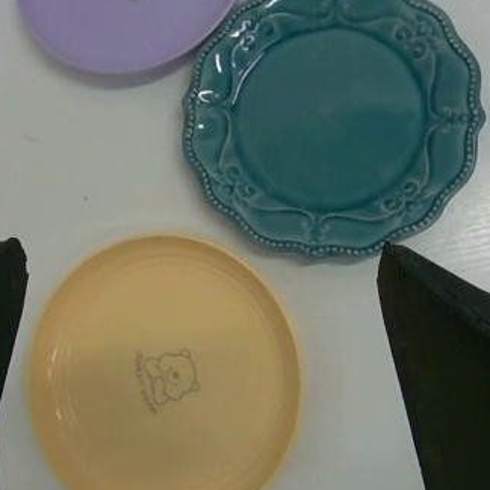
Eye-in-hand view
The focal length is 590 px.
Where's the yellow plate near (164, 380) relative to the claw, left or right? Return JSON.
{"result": "left"}
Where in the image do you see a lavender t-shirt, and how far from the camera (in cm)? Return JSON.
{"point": null, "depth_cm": null}
